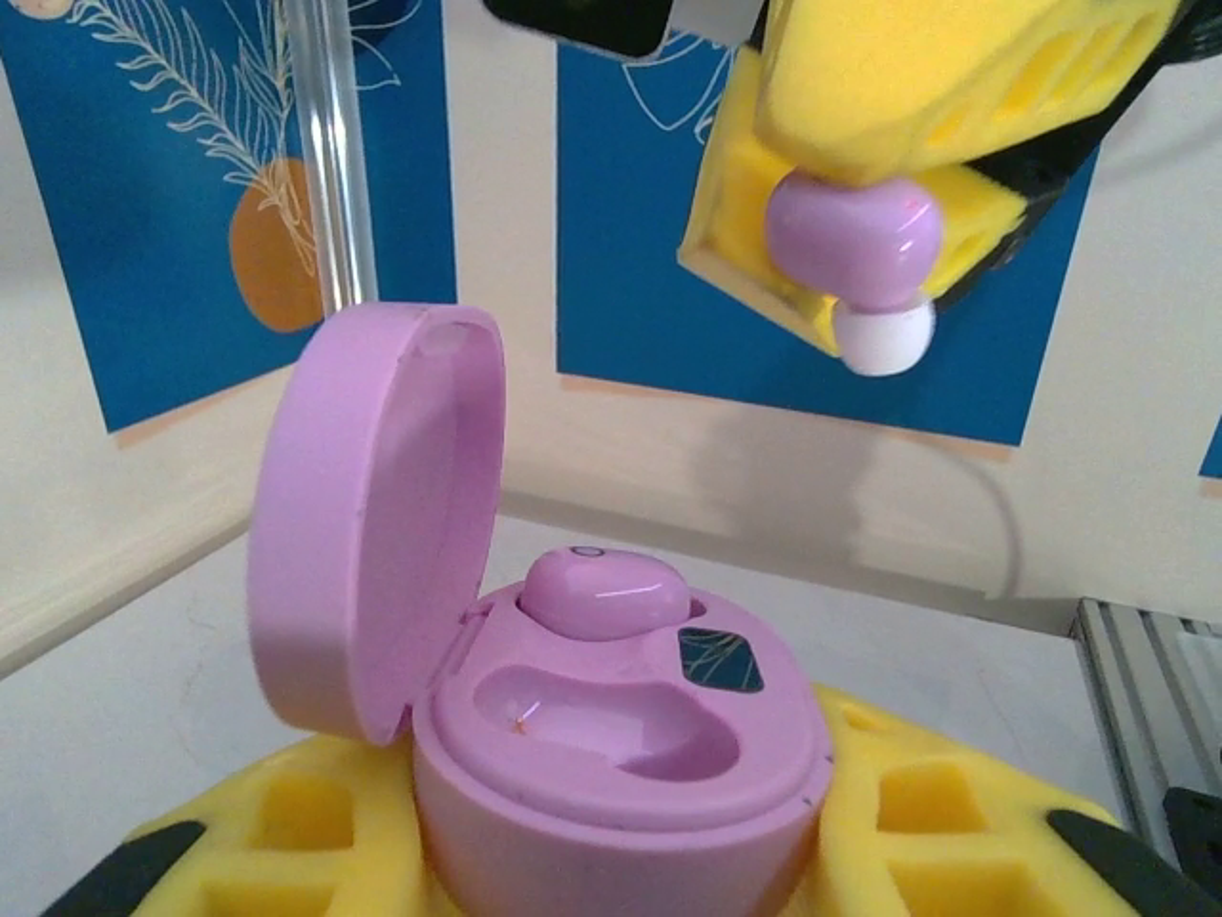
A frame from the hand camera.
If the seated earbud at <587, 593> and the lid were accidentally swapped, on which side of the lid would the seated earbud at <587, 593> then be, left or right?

Left

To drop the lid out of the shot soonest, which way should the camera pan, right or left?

Right

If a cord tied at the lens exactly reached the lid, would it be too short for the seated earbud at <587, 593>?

Yes

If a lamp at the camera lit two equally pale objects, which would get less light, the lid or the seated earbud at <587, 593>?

The seated earbud

